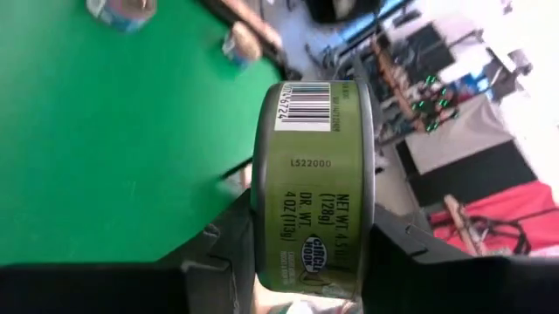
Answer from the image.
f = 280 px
I want to know how far the green-labelled tin at pixel (314, 187) is from the surface at (127, 48). Answer in a sentence. Answer: It comes to 16.2 inches.
What distance separates the green-labelled tin at pixel (314, 187) from the camera? Tell me briefly. Answer: Looks like 3.1 inches.
Which has the larger distance to the camera, the surface at (379, 296) or the surface at (144, 232)? Tell me briefly. Answer: The surface at (144, 232), I'd say.
Is the surface at (127, 48) or is the surface at (175, 37) the farther one from the camera? Answer in a sentence. Answer: That's the surface at (175, 37).
